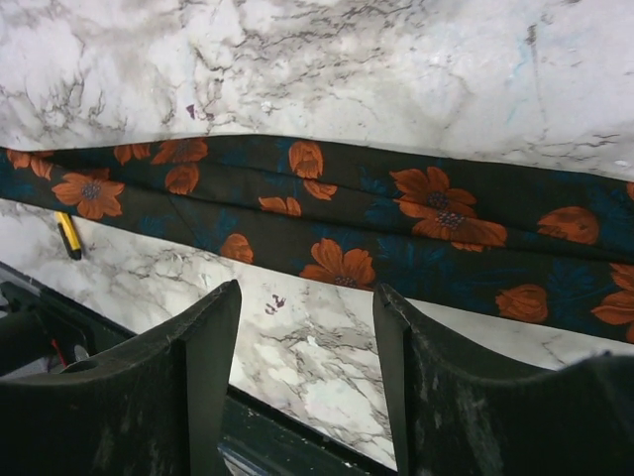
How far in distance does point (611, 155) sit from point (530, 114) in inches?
1.30

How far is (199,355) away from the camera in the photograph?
101 mm

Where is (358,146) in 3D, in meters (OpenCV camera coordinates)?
(0.019, -0.048, 0.196)

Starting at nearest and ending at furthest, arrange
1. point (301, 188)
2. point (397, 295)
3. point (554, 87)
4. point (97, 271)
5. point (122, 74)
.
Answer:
point (397, 295)
point (554, 87)
point (301, 188)
point (122, 74)
point (97, 271)

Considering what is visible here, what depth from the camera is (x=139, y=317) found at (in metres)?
0.359

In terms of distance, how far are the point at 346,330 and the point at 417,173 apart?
0.106m

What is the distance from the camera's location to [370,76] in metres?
0.184

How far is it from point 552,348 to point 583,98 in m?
0.108

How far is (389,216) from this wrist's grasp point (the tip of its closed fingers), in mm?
67

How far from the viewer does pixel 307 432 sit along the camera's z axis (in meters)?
0.284

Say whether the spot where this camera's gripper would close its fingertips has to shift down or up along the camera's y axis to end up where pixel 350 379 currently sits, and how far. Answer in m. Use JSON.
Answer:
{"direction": "down", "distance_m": 0.068}

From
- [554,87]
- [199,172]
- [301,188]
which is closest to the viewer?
[554,87]

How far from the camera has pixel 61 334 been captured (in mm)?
444

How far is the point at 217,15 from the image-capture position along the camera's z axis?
21.9 centimetres

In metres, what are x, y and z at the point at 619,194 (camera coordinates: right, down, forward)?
(0.113, -0.017, 0.145)

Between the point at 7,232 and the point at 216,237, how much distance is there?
1.245 feet

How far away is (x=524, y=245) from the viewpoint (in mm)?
166

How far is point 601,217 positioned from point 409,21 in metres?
0.113

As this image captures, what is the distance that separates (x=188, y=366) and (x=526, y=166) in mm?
149

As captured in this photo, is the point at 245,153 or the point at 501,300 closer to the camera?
the point at 501,300

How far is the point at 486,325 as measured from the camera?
0.189m

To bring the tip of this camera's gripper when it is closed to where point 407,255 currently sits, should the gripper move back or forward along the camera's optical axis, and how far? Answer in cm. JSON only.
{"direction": "forward", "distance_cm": 4.0}

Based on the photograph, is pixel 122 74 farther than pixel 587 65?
Yes

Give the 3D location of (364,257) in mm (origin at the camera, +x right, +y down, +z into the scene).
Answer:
(23, 8, 201)

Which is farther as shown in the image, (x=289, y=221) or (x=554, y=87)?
(x=289, y=221)

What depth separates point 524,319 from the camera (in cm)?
17.1

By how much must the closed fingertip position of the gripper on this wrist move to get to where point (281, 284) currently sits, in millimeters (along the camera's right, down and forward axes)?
(-19, 9, 104)
